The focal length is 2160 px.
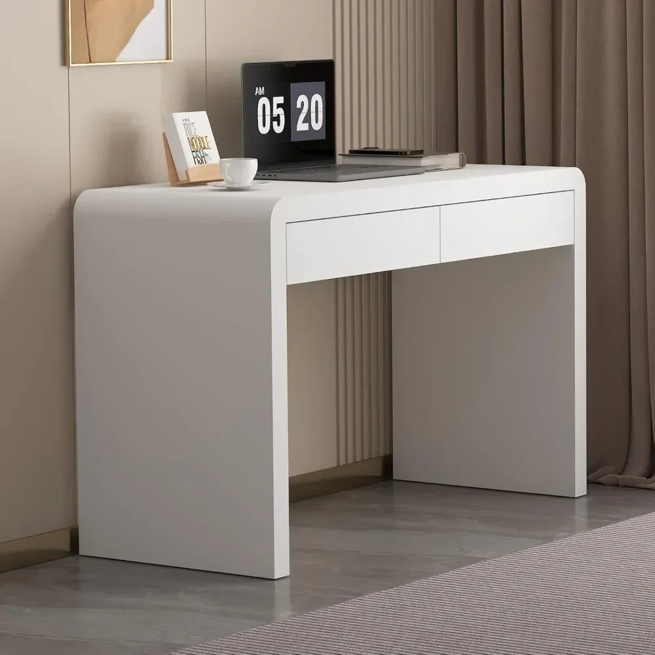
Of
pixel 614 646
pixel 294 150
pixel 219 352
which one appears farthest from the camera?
pixel 294 150

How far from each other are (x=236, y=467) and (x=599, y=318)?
1.67 meters

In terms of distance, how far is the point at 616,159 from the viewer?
5379mm

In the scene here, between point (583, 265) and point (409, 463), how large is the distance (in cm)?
78

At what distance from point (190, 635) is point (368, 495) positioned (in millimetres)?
1767

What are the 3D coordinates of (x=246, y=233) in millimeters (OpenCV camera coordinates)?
(-149, -174, 3989)

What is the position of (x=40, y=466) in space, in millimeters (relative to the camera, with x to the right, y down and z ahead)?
(-584, 282, 4403)

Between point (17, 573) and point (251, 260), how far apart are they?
0.83 meters

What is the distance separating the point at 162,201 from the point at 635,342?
1.64 m

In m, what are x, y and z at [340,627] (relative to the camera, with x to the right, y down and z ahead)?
(0.02, 0.51, 3.67)

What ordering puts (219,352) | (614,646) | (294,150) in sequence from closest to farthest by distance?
1. (614,646)
2. (219,352)
3. (294,150)

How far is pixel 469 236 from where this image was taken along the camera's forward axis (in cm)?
468

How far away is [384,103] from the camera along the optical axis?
5.56 meters

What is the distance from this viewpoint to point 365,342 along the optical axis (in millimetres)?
5564

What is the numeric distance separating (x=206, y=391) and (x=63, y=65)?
2.47ft

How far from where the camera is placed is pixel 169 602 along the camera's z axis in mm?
3935

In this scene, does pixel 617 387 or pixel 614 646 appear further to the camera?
pixel 617 387

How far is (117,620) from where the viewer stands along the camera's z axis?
3.79 meters

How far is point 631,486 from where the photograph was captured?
5.38m

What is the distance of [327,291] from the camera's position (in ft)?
17.6

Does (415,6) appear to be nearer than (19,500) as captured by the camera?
No

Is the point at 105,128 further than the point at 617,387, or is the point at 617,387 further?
the point at 617,387

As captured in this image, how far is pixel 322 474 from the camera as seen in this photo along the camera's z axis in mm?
5388
